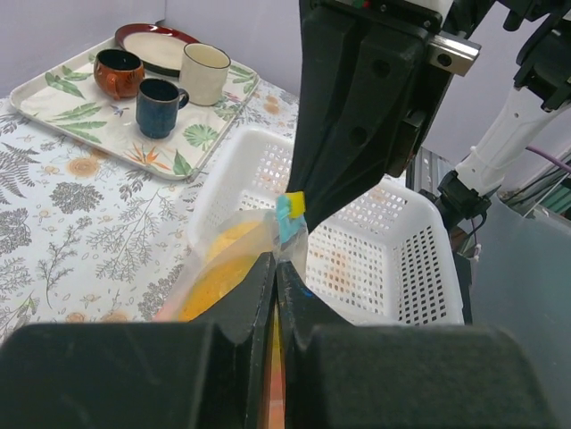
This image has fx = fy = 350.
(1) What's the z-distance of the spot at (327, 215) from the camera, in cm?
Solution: Estimated at 21.2 centimetres.
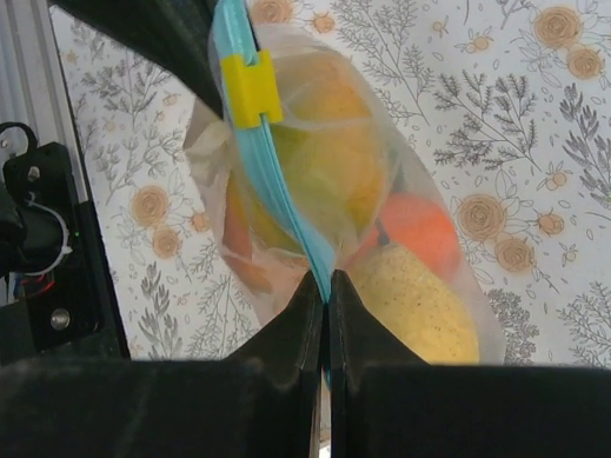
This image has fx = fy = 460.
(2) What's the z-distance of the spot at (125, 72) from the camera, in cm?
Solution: Estimated at 47.9 centimetres.
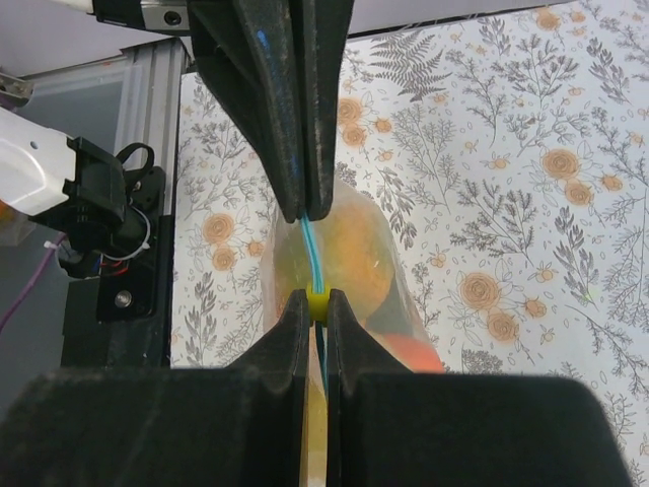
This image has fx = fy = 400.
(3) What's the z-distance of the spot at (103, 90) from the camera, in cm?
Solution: Estimated at 59.2 centimetres.
